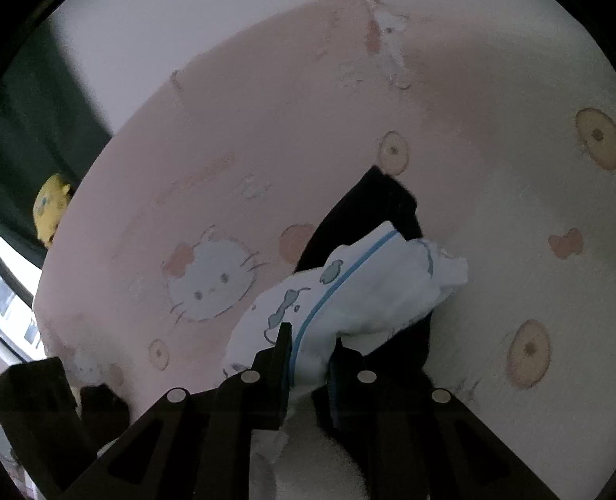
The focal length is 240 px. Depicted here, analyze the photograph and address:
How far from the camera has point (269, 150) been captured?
357 mm

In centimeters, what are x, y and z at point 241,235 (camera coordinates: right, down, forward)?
(-10.6, -2.3, 37.6)

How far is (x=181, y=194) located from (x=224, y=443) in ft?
1.290

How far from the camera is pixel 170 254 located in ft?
1.228

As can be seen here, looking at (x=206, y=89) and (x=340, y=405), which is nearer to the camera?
(x=340, y=405)

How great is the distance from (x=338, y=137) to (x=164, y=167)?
290mm

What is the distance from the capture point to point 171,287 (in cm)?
37.7

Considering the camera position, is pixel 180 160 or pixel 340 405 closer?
pixel 340 405

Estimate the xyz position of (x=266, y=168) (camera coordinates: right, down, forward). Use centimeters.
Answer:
(-6.4, -12.9, 36.2)

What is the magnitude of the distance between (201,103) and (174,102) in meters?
0.057

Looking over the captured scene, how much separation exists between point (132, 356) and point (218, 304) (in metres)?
0.268

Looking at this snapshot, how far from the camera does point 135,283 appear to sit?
1.229 feet

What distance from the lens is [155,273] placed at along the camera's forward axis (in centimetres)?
37.5

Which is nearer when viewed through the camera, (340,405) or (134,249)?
(340,405)

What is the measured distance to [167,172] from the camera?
34.2cm

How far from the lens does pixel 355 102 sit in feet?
1.099

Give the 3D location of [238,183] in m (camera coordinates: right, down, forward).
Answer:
(-0.111, -0.107, 0.365)

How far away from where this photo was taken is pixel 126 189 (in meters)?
0.333

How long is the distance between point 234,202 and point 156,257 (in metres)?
0.176

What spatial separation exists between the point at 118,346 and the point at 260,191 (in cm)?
47.0

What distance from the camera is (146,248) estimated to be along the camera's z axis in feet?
1.203
